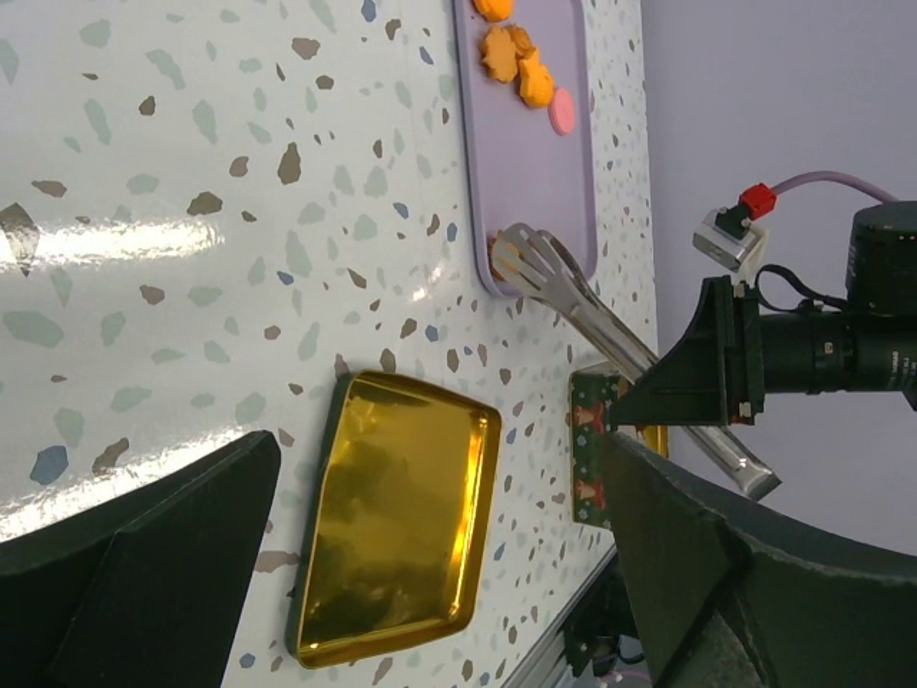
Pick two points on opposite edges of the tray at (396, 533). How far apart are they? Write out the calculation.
Real size: about 17.9 cm
Opposite edges: (374, 654), (423, 383)
Apparent size = sqrt((423 - 374)^2 + (654 - 383)^2) = 275 px
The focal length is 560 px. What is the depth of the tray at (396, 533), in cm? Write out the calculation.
Depth = focal length * real size / apparent size = 560 * 17.9 / 275 = 36.5 cm
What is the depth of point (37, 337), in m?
0.220
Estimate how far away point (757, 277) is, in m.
0.391
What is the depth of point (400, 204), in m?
0.385
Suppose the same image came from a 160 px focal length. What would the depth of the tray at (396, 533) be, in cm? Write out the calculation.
Depth = focal length * real size / apparent size = 160 * 17.9 / 275 = 10.4 cm
